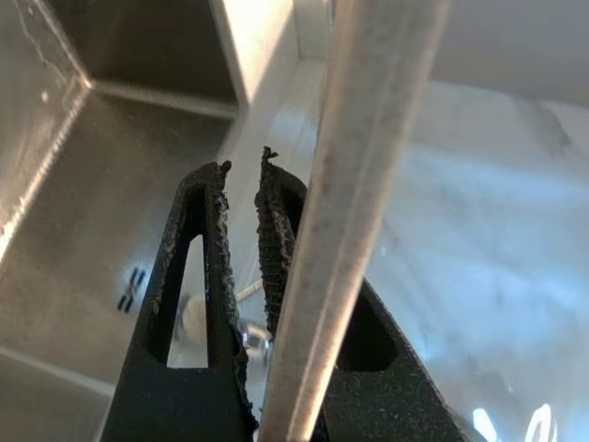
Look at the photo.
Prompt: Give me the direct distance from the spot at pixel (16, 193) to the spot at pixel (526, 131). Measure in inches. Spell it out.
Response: twenty-four inches

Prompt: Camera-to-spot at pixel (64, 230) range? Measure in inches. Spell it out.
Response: twenty-six inches

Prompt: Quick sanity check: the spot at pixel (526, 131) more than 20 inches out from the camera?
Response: yes

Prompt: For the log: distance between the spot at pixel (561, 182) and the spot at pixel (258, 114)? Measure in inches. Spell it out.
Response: fourteen inches

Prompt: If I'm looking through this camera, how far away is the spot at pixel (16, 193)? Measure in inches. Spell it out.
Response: twenty-six inches

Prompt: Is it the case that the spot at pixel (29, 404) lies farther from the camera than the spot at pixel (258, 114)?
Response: no

